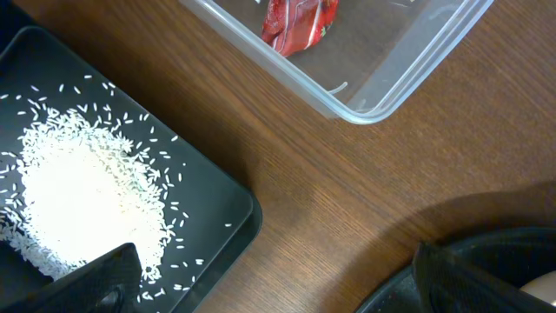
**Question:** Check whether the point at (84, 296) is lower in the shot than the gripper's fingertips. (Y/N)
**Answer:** Y.

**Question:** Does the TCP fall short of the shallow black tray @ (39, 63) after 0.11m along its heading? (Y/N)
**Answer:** Y

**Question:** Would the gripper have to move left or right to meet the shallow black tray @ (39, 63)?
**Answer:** Left, I think.

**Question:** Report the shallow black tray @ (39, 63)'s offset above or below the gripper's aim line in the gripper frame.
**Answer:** It's 0.039m up in the gripper's frame.

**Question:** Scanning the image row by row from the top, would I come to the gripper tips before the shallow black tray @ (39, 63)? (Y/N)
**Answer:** N.

